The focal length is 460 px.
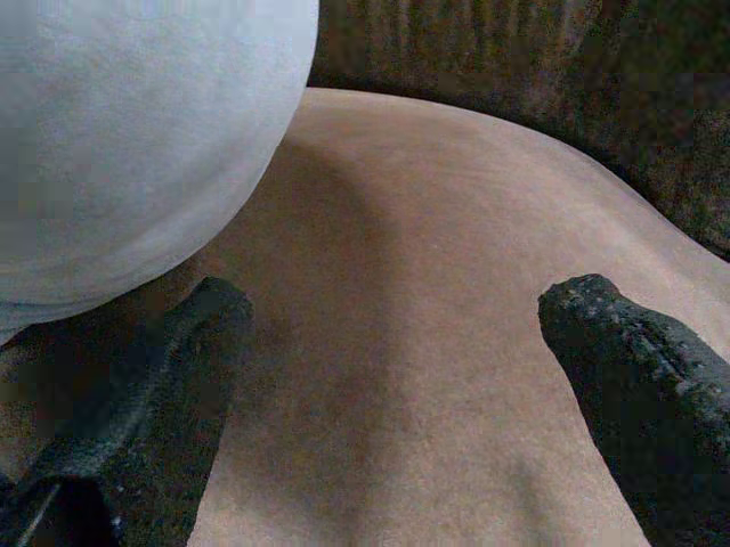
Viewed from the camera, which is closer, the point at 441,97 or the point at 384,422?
the point at 384,422

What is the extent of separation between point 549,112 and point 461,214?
244 millimetres

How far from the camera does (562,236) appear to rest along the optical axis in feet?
1.160

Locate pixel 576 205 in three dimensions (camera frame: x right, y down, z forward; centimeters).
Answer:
(18.2, -5.6, 39.4)

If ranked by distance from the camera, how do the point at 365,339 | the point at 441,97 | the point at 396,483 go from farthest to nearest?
the point at 441,97, the point at 365,339, the point at 396,483

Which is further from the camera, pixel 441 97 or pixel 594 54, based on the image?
pixel 441 97

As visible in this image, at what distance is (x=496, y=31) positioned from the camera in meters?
0.475

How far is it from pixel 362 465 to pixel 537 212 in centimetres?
24.8

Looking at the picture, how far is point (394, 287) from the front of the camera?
0.292 meters

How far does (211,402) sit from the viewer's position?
0.081m

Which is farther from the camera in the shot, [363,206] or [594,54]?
[594,54]

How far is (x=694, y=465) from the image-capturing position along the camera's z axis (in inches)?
2.42

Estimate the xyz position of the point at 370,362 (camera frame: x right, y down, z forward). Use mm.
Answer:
(3, 50, 254)

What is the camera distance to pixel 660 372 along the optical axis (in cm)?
6.6

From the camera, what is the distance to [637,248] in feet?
1.209

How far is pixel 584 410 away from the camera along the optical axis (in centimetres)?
8.9

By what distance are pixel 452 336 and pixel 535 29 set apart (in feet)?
1.197

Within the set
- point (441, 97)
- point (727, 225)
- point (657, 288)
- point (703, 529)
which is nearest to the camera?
point (703, 529)

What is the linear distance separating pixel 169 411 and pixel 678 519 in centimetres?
7.4

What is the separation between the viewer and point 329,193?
352 mm

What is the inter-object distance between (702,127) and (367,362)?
0.375 m

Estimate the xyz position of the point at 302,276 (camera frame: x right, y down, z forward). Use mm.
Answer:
(-38, 3, 290)

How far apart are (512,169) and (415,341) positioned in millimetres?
229
